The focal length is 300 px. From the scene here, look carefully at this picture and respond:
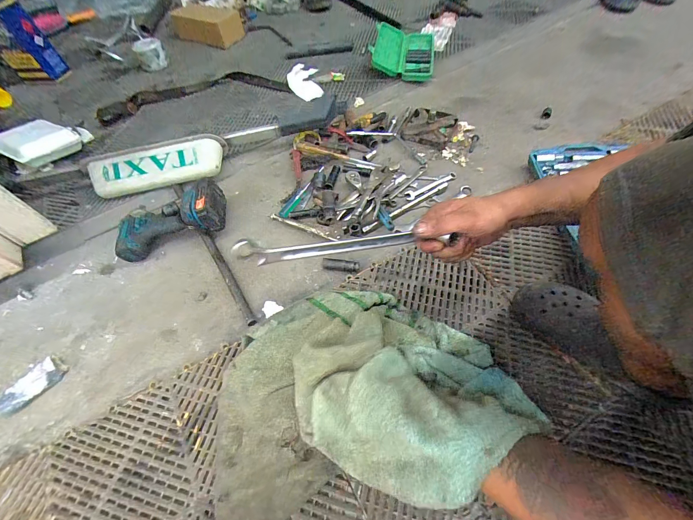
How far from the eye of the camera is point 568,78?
0.901m

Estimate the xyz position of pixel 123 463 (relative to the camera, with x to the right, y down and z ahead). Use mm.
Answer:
(-345, 315, 470)

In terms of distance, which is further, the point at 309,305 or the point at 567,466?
the point at 309,305

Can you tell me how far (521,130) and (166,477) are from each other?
3.513 ft

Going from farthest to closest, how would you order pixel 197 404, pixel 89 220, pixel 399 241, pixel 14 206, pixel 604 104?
pixel 604 104 > pixel 89 220 > pixel 14 206 > pixel 197 404 > pixel 399 241

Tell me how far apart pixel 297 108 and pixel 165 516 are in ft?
3.215

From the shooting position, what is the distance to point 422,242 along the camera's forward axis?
36.5 cm

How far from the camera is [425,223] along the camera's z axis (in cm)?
35.5

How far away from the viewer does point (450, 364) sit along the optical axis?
0.429 m

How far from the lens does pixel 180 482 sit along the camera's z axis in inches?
17.86

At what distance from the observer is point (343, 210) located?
70.5 centimetres

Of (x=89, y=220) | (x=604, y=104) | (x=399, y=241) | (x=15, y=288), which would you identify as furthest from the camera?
(x=604, y=104)

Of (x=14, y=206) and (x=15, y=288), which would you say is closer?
(x=14, y=206)

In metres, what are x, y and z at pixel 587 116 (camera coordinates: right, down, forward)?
(0.682, -0.404, 0.857)

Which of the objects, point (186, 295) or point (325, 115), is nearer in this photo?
point (186, 295)

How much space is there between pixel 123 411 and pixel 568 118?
1230mm

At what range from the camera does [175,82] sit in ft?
3.815

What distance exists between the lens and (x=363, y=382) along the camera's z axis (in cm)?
35.9

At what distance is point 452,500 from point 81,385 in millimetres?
645

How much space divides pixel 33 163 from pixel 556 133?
145.7 centimetres

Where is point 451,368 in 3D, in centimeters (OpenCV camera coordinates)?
(14.8, 15.2, 42.6)

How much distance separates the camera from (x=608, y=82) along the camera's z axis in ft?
2.917

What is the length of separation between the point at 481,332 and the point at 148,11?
1.888 meters
